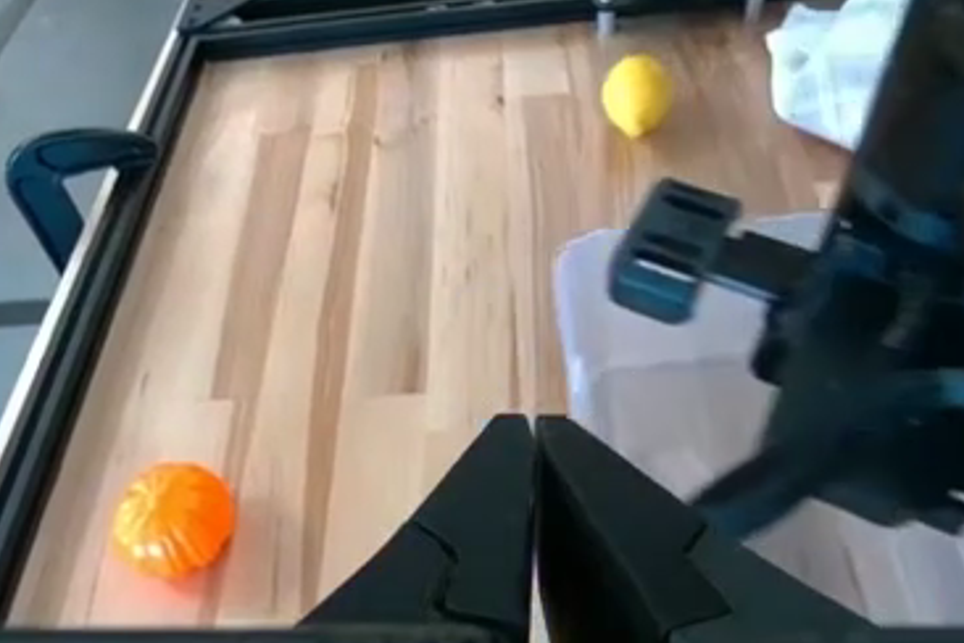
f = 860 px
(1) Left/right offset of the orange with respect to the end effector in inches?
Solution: Left by 5.4 in
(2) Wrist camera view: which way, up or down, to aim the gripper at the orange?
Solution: Down
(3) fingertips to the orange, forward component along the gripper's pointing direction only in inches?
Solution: Around 8.4 in
